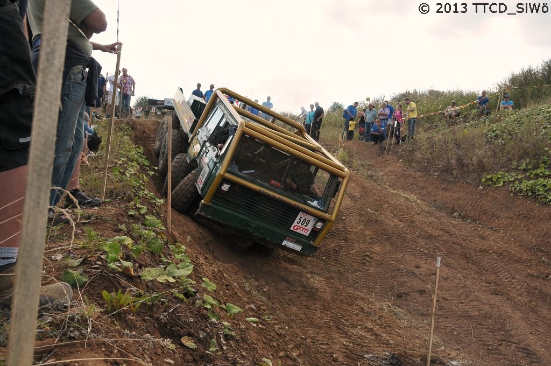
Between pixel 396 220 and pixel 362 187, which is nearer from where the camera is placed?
pixel 396 220

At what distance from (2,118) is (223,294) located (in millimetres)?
2778

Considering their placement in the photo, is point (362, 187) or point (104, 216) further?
point (362, 187)

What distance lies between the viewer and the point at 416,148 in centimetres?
1683

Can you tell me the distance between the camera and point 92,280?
2.92 m

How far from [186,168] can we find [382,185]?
7634 mm

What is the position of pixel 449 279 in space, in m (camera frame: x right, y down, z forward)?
(3.00, 1.66, 7.93)

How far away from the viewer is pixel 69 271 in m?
2.80

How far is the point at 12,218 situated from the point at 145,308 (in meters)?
1.14

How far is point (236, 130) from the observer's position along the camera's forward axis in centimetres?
643

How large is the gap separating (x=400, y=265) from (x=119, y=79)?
9.52 m

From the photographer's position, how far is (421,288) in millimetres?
7391

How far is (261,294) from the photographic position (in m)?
5.65

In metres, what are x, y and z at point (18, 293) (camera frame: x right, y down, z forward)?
(-0.55, 0.24, 0.98)

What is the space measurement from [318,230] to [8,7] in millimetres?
5228

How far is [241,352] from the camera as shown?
324 centimetres

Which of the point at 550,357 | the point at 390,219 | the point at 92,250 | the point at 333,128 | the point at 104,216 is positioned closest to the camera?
the point at 92,250

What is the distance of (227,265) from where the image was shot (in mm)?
6035

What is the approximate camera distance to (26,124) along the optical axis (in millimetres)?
2086

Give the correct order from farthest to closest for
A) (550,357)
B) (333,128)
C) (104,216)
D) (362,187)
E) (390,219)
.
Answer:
(333,128) > (362,187) > (390,219) > (550,357) > (104,216)

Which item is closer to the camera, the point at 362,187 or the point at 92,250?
the point at 92,250

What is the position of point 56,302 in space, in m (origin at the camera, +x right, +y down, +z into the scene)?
(-1.11, 0.61, 2.33)

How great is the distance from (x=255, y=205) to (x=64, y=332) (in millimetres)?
4388
